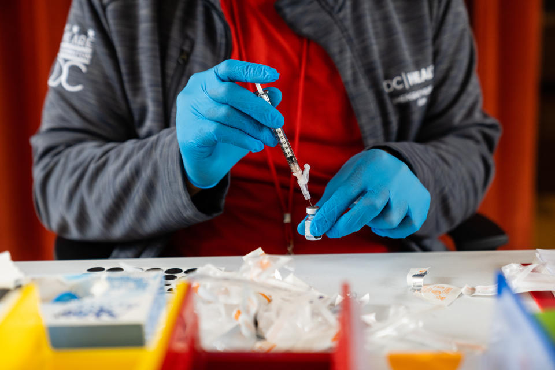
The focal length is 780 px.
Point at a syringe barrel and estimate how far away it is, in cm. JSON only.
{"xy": [283, 141], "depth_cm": 75.4}
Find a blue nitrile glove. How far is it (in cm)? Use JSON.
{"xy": [377, 200], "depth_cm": 76.4}
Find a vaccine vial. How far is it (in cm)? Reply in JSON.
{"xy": [308, 222], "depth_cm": 75.7}
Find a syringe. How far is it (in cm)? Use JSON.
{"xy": [289, 151], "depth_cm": 75.2}
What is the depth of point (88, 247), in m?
0.903
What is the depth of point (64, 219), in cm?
89.0
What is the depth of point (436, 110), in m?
0.976
